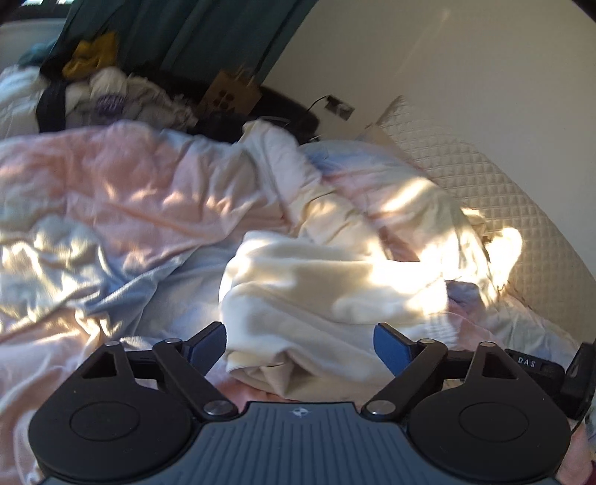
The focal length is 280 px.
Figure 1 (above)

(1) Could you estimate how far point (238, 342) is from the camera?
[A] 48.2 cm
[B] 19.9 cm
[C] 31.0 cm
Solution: C
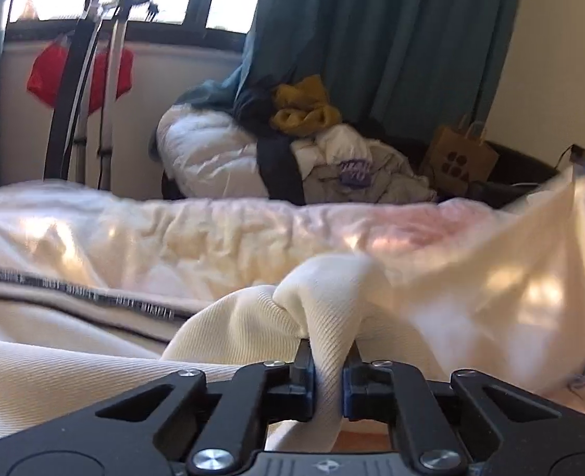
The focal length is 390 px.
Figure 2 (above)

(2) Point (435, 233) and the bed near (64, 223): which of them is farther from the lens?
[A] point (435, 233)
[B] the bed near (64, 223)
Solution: A
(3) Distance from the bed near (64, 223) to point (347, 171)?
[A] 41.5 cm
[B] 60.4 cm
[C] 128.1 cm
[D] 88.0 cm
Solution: D
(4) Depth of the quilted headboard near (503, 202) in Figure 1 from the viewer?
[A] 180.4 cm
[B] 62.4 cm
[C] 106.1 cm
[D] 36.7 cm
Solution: C
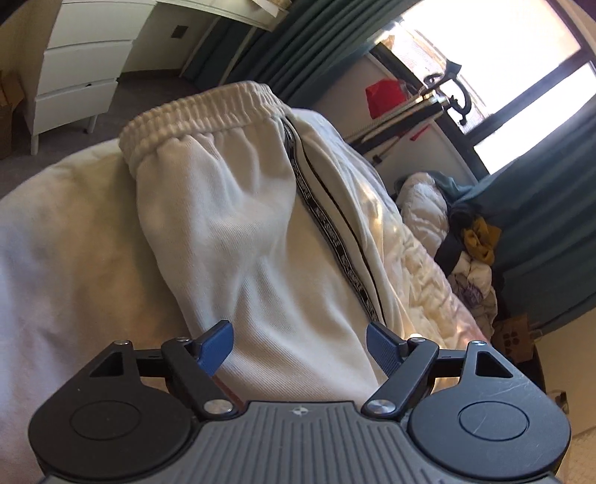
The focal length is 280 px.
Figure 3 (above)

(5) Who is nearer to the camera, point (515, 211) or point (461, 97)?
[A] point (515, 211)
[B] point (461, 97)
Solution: B
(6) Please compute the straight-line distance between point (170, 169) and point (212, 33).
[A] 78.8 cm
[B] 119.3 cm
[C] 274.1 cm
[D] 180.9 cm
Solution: D
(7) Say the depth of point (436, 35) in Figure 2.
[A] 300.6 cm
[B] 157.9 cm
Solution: B
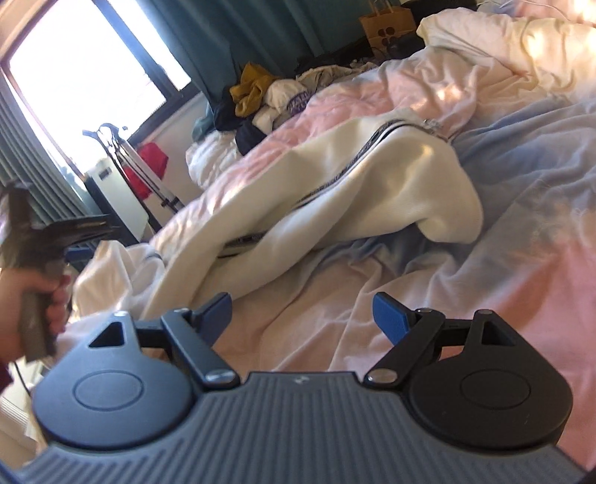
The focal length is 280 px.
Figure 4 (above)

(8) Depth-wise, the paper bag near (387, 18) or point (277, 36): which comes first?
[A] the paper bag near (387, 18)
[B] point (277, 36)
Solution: A
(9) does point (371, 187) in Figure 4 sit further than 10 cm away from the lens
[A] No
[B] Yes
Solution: B
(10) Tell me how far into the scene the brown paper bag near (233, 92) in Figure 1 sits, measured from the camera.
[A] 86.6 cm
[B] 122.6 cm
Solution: B
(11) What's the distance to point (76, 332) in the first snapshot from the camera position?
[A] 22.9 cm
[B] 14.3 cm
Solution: A
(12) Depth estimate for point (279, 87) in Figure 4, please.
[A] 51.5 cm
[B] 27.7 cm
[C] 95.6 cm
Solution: C
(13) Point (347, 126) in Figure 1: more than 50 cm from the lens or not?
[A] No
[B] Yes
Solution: B
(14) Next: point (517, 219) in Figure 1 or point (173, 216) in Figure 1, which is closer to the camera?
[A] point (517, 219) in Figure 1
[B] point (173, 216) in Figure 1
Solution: B
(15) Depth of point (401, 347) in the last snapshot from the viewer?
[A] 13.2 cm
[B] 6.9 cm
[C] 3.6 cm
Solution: B
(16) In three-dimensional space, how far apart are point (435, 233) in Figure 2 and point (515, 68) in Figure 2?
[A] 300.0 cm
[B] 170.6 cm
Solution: B
